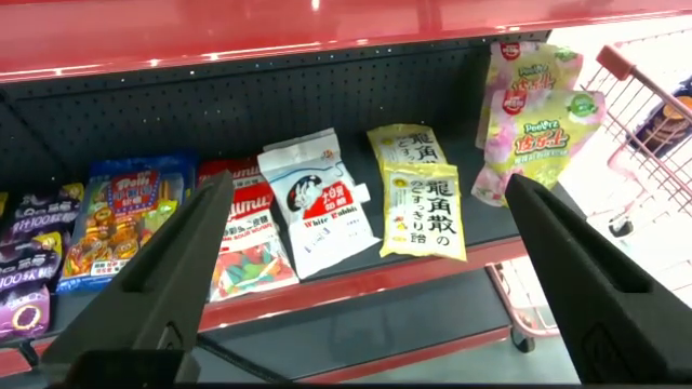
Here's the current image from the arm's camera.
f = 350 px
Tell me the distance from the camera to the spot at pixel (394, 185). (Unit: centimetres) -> 61.6
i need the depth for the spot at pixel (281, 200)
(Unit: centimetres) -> 56.3
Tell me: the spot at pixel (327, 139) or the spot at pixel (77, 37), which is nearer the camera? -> spot at pixel (77, 37)
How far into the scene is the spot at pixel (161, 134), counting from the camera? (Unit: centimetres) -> 60.7
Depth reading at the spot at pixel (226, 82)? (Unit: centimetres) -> 56.7
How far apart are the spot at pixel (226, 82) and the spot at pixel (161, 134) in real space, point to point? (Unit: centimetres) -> 15.0
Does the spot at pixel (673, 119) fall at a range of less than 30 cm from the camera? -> no
